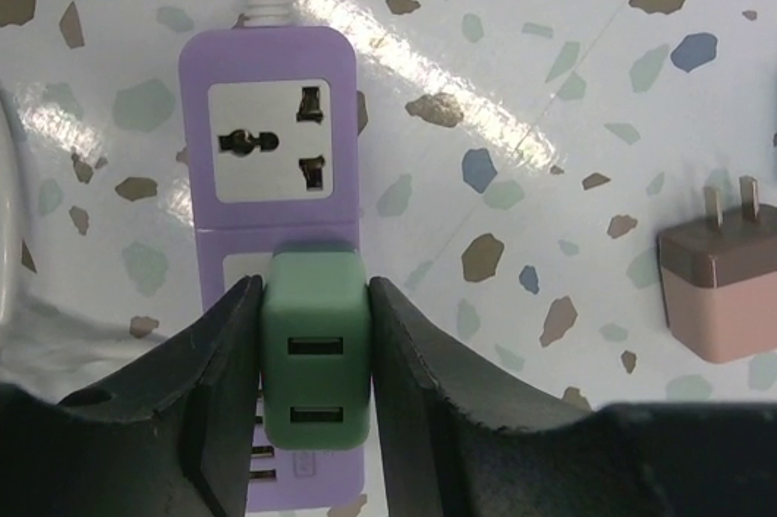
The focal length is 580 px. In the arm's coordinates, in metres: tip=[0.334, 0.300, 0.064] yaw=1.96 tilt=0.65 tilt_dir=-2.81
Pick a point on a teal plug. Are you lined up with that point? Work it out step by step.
Teal plug: pixel (315, 331)
Going straight down, the gripper lands at: (314, 291)
Gap right in the image ≈ -0.001 m
Gap up in the image ≈ -0.003 m
Image right, in the arm's axes = (cos(yaw), sin(yaw)) = (cos(1.96), sin(1.96)) = (-0.379, 0.925)
Image up, in the arm's axes = (-sin(yaw), cos(yaw)) = (-0.925, -0.379)
Move = gap right · image right + gap up · image up = -0.001 · (-0.379, 0.925) + (-0.003) · (-0.925, -0.379) = (0.003, 0.000) m
Goal = tip + move = (0.334, 0.300) + (0.003, 0.000) = (0.337, 0.300) m
Distance to move = √(0.003² + 0.000²) = 0.003 m
Lined up (within 0.02 m)? 0.003 < 0.02, so yes
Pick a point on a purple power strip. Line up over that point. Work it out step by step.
Purple power strip: pixel (247, 232)
Going straight down, the gripper lands at: (314, 291)
Gap right in the image ≈ -0.020 m
Gap up in the image ≈ 0.010 m
Image right, in the arm's axes = (cos(yaw), sin(yaw)) = (cos(1.96), sin(1.96)) = (-0.379, 0.925)
Image up, in the arm's axes = (-sin(yaw), cos(yaw)) = (-0.925, -0.379)
Move = gap right · image right + gap up · image up = -0.020 · (-0.379, 0.925) + 0.010 · (-0.925, -0.379) = (-0.002, -0.022) m
Goal = tip + move = (0.334, 0.300) + (-0.002, -0.022) = (0.332, 0.278) m
Distance to move = √((-0.002)² + (-0.022)²) = 0.022 m
Already lined up (within 0.02 m)? 0.022 ≥ 0.02, so no
